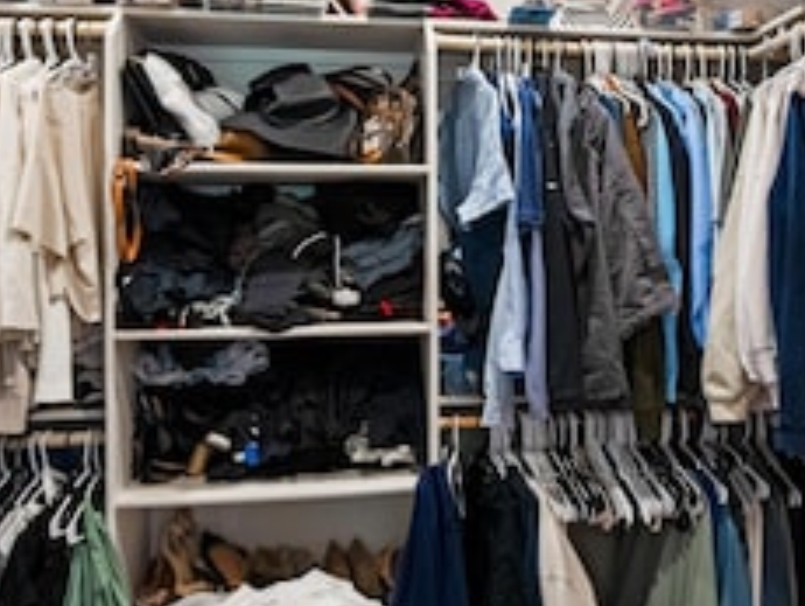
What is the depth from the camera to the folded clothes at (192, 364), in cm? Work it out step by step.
Edges: (133, 367), (270, 362)
Real size parallel to the image plane ~ 33.3 cm
Size in pixels = sqrt((270 - 133)**2 + (367 - 362)**2) = 137 px
Focal length ~ 770 px
Distance = focal length * real size / size in pixels = 770 * 33.3 / 137 = 187.2 cm
